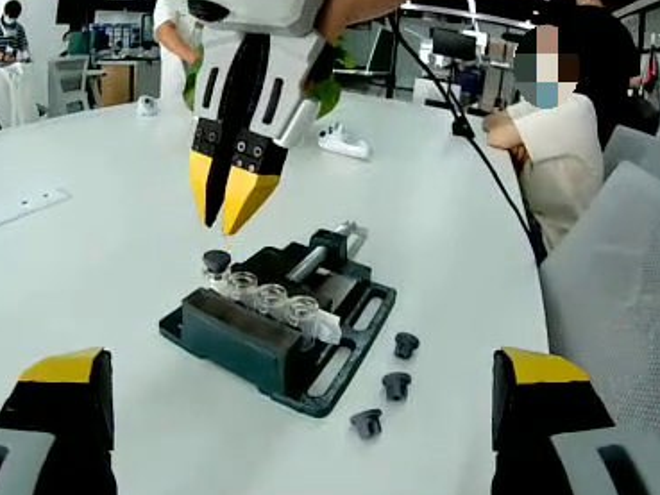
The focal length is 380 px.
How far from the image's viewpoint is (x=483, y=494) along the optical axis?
169mm

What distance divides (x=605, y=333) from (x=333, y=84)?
64.3 cm

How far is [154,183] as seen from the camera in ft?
1.65

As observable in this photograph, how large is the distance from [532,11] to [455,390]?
6292mm

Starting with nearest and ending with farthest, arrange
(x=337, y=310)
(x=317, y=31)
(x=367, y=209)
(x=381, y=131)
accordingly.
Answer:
(x=317, y=31) < (x=337, y=310) < (x=367, y=209) < (x=381, y=131)

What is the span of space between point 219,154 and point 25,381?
0.18 metres

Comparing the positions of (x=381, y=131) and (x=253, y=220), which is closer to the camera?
(x=253, y=220)

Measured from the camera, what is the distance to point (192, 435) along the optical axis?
0.19 m

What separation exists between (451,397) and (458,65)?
4.38 m

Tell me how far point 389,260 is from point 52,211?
408 millimetres

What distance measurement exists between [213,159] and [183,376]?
0.14 metres

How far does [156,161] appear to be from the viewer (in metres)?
0.59

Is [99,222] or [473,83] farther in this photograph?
[473,83]

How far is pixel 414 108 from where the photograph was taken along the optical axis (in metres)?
1.52

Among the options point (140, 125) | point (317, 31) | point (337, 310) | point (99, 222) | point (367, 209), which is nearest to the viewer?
point (317, 31)

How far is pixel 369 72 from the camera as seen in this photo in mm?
1739

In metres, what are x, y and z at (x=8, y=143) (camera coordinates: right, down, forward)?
(-0.717, -0.206, 0.593)

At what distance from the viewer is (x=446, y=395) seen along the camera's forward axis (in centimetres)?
23.8

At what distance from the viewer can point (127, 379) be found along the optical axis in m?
0.21

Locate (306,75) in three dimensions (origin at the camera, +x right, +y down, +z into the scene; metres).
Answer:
(-0.012, -0.093, 0.190)

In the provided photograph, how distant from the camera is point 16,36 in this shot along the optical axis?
2.38 m

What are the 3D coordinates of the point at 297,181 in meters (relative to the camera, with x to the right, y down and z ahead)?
(-0.049, -0.102, 0.578)

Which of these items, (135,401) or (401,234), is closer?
(135,401)
